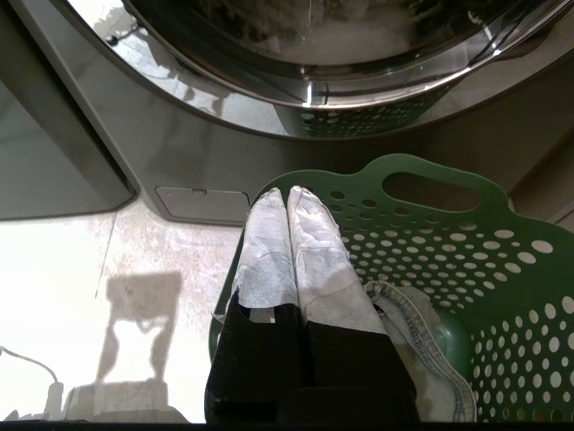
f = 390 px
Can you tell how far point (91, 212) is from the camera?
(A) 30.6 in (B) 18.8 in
A
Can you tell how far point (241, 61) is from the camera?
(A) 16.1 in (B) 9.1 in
A
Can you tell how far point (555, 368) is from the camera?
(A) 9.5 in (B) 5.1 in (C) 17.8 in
C
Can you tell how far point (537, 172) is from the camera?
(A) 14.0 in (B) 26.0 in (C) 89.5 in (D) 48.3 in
B
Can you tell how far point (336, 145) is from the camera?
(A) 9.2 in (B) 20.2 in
B
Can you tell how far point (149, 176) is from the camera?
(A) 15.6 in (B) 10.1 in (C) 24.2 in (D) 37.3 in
C
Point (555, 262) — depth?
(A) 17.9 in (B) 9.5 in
A
